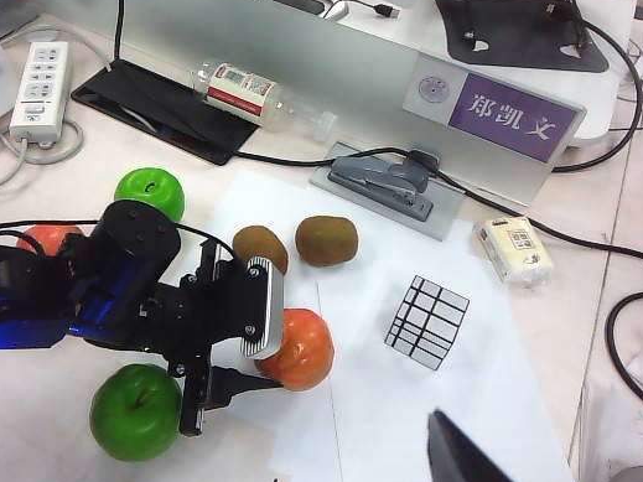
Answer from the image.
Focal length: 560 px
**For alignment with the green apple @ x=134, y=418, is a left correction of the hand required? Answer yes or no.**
yes

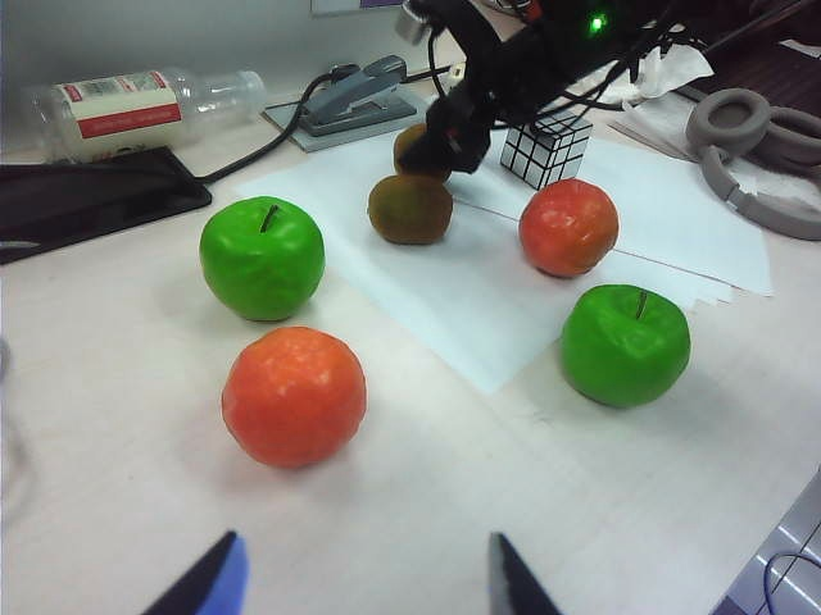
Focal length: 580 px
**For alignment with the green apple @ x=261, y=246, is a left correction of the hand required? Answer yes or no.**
yes

